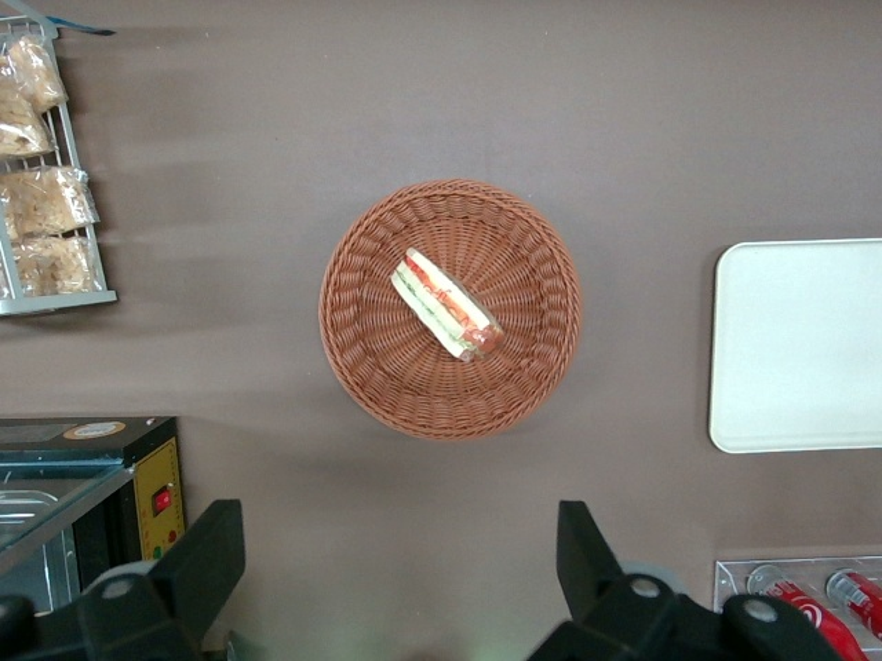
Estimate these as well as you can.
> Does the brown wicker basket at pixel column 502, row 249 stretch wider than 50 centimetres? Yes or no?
No.
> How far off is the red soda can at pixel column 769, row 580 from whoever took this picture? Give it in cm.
68.1 centimetres.
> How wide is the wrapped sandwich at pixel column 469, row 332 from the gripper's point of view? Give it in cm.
5.6 centimetres.
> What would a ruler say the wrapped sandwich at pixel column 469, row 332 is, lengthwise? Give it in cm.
13.2 centimetres.
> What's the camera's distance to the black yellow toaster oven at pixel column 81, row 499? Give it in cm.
47.5 centimetres.
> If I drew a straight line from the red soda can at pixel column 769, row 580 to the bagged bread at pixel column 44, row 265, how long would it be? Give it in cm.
92.6 centimetres.
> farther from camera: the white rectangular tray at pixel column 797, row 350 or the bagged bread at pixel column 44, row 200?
The white rectangular tray.
